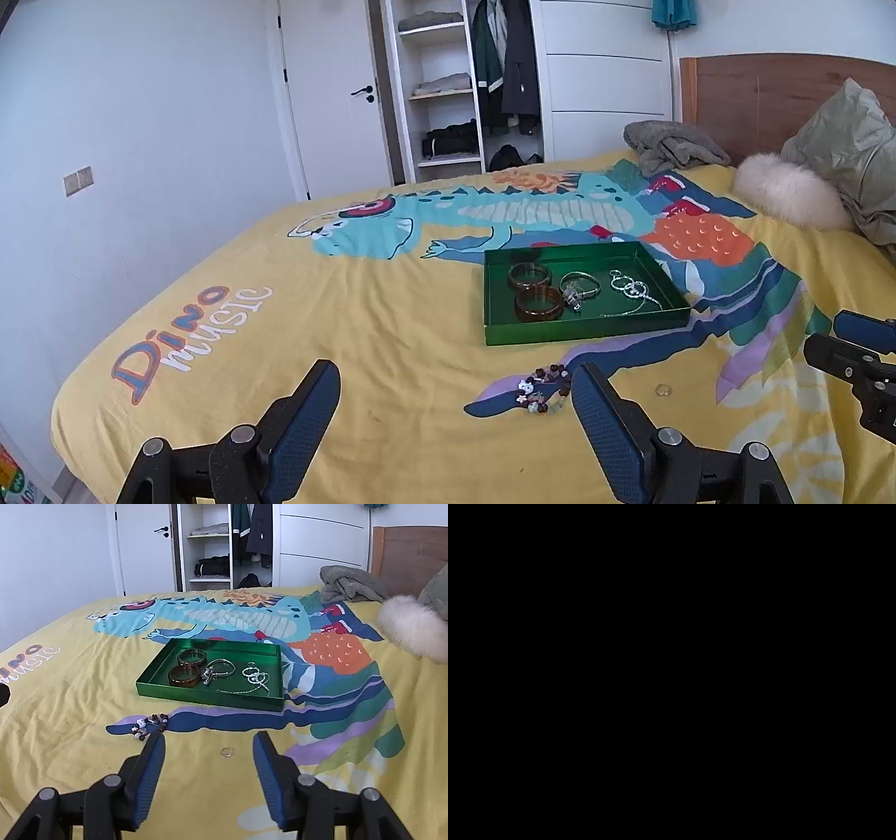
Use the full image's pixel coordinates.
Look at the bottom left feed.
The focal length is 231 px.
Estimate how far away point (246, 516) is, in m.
1.439
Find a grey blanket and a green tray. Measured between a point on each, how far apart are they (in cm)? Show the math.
Grey blanket: at (346, 584), depth ≈ 74.6 cm
Green tray: at (209, 696), depth ≈ 44.0 cm
Offset in the image plane ≈ 67.8 cm
Depth offset = 74.6 - 44.0 = 30.6 cm
Straight-line distance = sqrt(offset in the image plane^2 + depth offset^2) = sqrt(67.8^2 + 30.6^2) = 74.4 cm
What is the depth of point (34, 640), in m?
0.845
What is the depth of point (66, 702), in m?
0.468
